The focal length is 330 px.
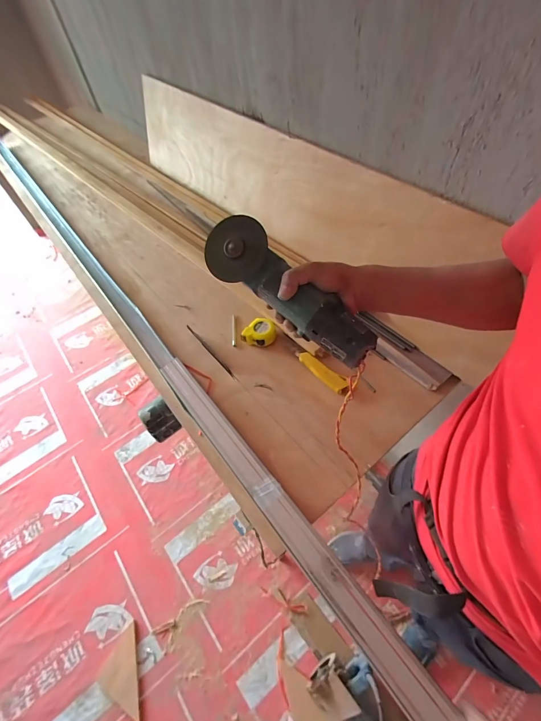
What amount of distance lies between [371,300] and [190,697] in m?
1.449

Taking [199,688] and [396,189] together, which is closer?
[396,189]

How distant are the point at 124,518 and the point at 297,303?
1.454m

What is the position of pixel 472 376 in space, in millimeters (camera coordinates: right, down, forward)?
(428, 33, 700)

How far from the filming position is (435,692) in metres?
0.442

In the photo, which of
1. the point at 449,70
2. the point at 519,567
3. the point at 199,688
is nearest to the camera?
the point at 519,567

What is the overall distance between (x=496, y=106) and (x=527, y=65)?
0.054 meters

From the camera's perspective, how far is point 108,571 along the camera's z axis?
4.419 feet

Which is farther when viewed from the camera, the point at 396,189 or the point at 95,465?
the point at 95,465

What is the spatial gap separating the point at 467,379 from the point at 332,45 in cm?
70.4

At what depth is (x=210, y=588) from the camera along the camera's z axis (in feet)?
4.243

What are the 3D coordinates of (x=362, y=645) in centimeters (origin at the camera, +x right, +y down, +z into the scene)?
(13.5, 42.0, 48.6)

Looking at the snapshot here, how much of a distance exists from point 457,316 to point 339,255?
0.479m

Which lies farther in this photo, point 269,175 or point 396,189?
point 269,175

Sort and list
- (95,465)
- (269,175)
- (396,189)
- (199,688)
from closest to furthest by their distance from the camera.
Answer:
(396,189) < (269,175) < (199,688) < (95,465)

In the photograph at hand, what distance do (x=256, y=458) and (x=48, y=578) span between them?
4.313 feet

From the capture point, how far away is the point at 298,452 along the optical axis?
2.234 feet

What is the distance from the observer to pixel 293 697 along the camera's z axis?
1.102 m

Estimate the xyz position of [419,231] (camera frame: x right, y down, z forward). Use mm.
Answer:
(295, -254, 651)

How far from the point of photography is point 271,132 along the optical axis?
96.4 centimetres

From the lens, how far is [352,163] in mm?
736

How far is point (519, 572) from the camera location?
291 mm

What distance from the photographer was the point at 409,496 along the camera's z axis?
1.489 ft
